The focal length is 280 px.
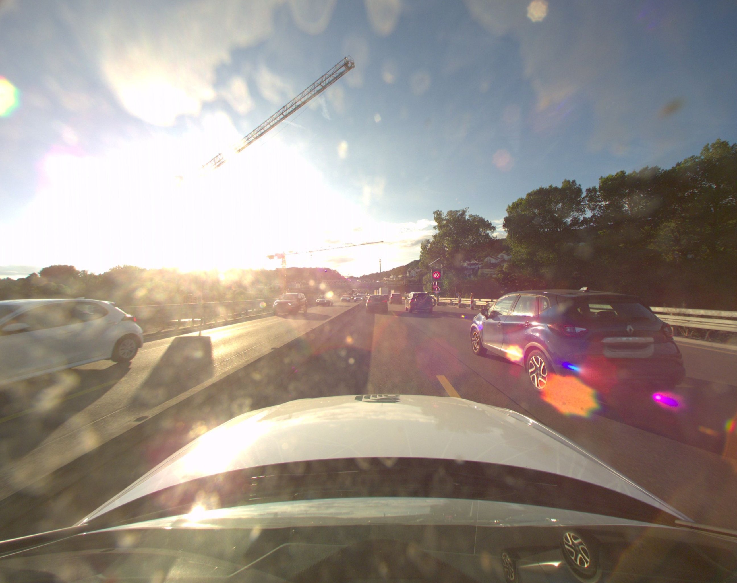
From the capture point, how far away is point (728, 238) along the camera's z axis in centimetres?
4100

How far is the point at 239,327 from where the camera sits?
1287 cm

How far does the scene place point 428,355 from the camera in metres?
6.67

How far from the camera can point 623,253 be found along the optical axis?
4559cm

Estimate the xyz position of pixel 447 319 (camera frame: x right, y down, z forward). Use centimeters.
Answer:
(408, 164, 1524)

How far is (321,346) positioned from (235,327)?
7.01 meters

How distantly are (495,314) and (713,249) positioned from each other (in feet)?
221

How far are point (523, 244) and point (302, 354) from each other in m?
71.1

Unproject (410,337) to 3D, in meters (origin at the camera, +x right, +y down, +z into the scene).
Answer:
(1.25, 1.59, 9.44)

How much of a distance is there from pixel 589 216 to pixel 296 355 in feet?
225

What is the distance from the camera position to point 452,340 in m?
8.70

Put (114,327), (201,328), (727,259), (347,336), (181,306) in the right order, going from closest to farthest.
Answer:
(114,327) < (347,336) < (201,328) < (181,306) < (727,259)

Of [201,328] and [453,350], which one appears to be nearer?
[453,350]

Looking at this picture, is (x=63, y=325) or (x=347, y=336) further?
(x=347, y=336)

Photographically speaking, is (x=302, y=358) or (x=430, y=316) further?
(x=430, y=316)

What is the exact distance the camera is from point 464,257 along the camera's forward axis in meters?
66.8

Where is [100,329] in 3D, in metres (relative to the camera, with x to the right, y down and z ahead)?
(-5.68, 0.81, 5.73)

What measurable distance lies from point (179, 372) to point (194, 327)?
9102 mm

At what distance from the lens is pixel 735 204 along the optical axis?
40.1m

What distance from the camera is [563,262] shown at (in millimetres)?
59413

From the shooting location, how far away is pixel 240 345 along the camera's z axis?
8.36 meters

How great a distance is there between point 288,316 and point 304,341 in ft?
43.9

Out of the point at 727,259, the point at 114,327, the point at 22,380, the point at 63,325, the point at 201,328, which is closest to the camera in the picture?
the point at 22,380
